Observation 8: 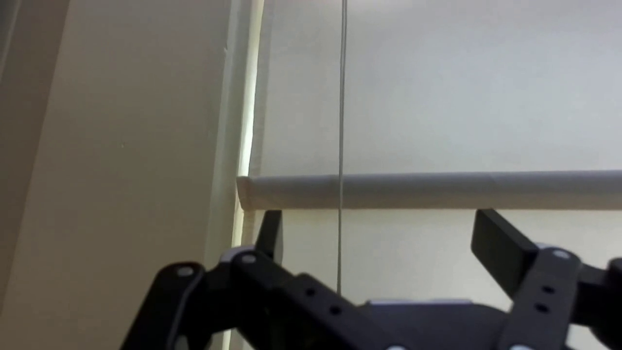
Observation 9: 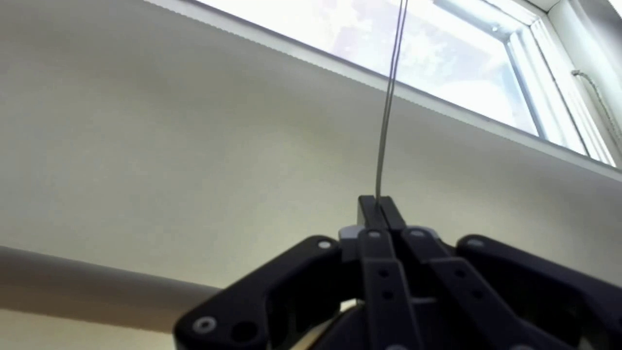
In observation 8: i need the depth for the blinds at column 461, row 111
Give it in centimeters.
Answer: 23.1 cm.
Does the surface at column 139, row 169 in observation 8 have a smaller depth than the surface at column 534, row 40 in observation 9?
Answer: Yes.
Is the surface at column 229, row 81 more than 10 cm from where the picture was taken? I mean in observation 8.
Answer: Yes.
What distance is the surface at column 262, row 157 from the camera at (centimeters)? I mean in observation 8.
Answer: 25.7 cm.
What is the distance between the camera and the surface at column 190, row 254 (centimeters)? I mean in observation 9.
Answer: 18.5 cm.
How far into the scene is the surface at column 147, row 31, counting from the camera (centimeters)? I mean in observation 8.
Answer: 27.6 cm.
